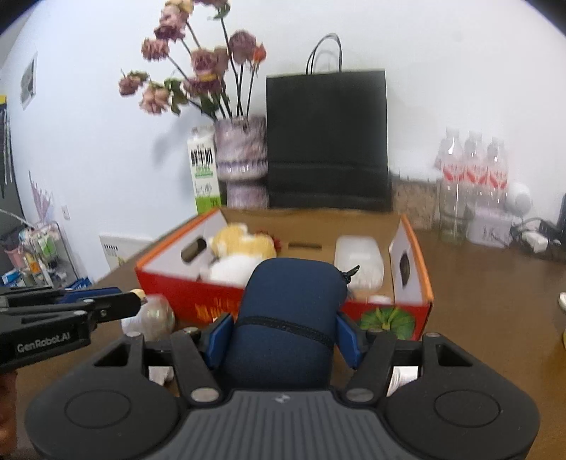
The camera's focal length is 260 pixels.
Compared to the white case at column 359, row 260, does the shiny bag at column 157, row 317 lie to the left or the right in this wrist-camera image? Answer: left
Is the white case at column 359, row 260 too wide relative to a 1 inch gripper opening? Reply YES or NO. Answer: YES
